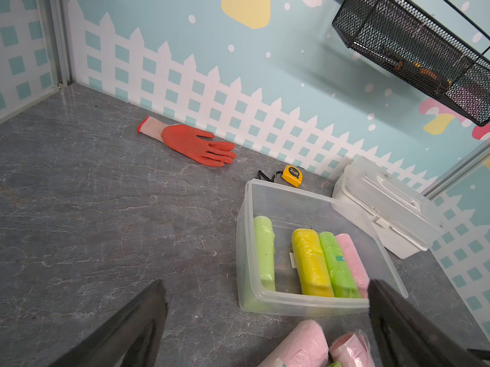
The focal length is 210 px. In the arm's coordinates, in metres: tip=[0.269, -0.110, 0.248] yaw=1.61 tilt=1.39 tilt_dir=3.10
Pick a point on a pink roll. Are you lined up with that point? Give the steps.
Pink roll: pixel (301, 350)
Spot straight below the gripper: below the image
Gap right in the image ≈ 0.138 m
Gap up in the image ≈ 0.035 m
Image right, in the arm's axes = (cos(yaw), sin(yaw)) = (cos(1.61), sin(1.61)) = (-0.039, 0.999)
Image up, in the arm's axes = (-sin(yaw), cos(yaw)) = (-0.999, -0.039)
Move = gap right × image right + gap up × image up = 0.138 × (-0.039, 0.999) + 0.035 × (-0.999, -0.039) = (-0.040, 0.136) m
New position = tip + move = (0.269, -0.110) + (-0.040, 0.136) = (0.229, 0.026) m
Distance to move = √((-0.040)² + 0.136²) = 0.142 m
Lined up (within 0.02 m)? 0.142 ≥ 0.02, so no
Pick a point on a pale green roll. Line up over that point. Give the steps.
Pale green roll: pixel (262, 224)
Spot straight below the gripper: below the image
Gap right in the image ≈ 0.078 m
Gap up in the image ≈ 0.199 m
Image right, in the arm's axes = (cos(yaw), sin(yaw)) = (cos(1.61), sin(1.61)) = (-0.039, 0.999)
Image up, in the arm's axes = (-sin(yaw), cos(yaw)) = (-0.999, -0.039)
Move = gap right × image right + gap up × image up = 0.078 × (-0.039, 0.999) + 0.199 × (-0.999, -0.039) = (-0.202, 0.070) m
New position = tip + move = (0.269, -0.110) + (-0.202, 0.070) = (0.067, -0.040) m
Distance to move = √((-0.202)² + 0.070²) = 0.214 m
Lined up already (within 0.02 m)? 0.214 ≥ 0.02, so no
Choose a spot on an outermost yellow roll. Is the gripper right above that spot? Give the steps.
Outermost yellow roll: pixel (311, 268)
Spot straight below the gripper: below the image
Gap right in the image ≈ 0.176 m
Gap up in the image ≈ 0.147 m
Image right, in the arm's axes = (cos(yaw), sin(yaw)) = (cos(1.61), sin(1.61)) = (-0.039, 0.999)
Image up, in the arm's axes = (-sin(yaw), cos(yaw)) = (-0.999, -0.039)
Move = gap right × image right + gap up × image up = 0.176 × (-0.039, 0.999) + 0.147 × (-0.999, -0.039) = (-0.154, 0.170) m
New position = tip + move = (0.269, -0.110) + (-0.154, 0.170) = (0.115, 0.060) m
Distance to move = √((-0.154)² + 0.170²) = 0.229 m
Lined up (within 0.02 m)? 0.229 ≥ 0.02, so no
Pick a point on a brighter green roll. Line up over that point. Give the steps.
Brighter green roll: pixel (344, 286)
Spot straight below the gripper: below the image
Gap right in the image ≈ 0.242 m
Gap up in the image ≈ 0.132 m
Image right, in the arm's axes = (cos(yaw), sin(yaw)) = (cos(1.61), sin(1.61)) = (-0.039, 0.999)
Image up, in the arm's axes = (-sin(yaw), cos(yaw)) = (-0.999, -0.039)
Move = gap right × image right + gap up × image up = 0.242 × (-0.039, 0.999) + 0.132 × (-0.999, -0.039) = (-0.141, 0.237) m
New position = tip + move = (0.269, -0.110) + (-0.141, 0.237) = (0.128, 0.127) m
Distance to move = √((-0.141)² + 0.237²) = 0.276 m
Lined up already (within 0.02 m)? 0.276 ≥ 0.02, so no
